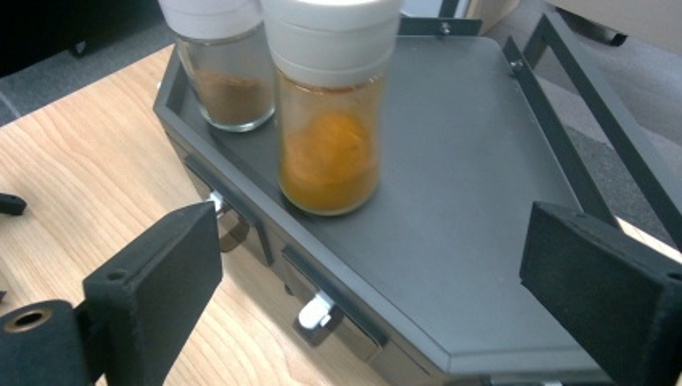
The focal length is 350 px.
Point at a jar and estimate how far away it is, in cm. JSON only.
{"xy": [216, 26], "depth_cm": 17.6}
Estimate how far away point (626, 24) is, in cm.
116.6
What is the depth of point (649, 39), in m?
1.149
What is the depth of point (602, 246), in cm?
7.1
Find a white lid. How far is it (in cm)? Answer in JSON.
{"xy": [330, 36], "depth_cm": 11.8}
